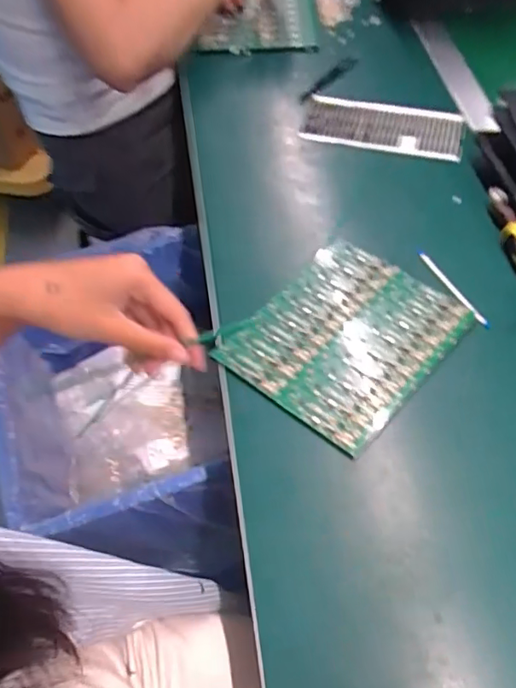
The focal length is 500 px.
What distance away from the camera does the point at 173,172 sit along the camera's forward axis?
868 mm

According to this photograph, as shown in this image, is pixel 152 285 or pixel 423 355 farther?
pixel 423 355

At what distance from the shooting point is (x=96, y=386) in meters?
0.845

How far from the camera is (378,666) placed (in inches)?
12.10

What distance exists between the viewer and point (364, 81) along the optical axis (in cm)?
74.3

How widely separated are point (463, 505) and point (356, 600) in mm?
115

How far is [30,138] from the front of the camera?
1428 mm

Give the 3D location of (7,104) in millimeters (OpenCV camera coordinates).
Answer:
(-528, -494, 1349)

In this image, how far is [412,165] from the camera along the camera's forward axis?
624mm

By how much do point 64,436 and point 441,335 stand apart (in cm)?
54.3

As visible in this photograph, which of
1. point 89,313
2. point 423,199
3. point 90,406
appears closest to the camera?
point 89,313

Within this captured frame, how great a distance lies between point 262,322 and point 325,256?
0.116m

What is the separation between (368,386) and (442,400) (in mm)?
67

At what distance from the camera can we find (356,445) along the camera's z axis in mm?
406

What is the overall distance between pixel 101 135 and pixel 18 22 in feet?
0.462

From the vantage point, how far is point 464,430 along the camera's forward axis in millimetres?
400

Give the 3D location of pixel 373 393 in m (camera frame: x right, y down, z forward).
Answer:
(0.105, 0.046, 0.433)

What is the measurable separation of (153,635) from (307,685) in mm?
194

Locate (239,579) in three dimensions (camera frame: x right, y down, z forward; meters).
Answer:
(-0.025, 0.322, 0.641)

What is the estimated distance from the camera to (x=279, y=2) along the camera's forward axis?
0.839 m

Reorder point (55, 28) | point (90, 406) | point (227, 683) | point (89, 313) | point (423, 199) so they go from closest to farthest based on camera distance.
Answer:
point (89, 313) < point (227, 683) < point (423, 199) < point (55, 28) < point (90, 406)

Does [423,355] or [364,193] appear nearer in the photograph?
[423,355]

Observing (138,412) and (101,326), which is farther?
(138,412)
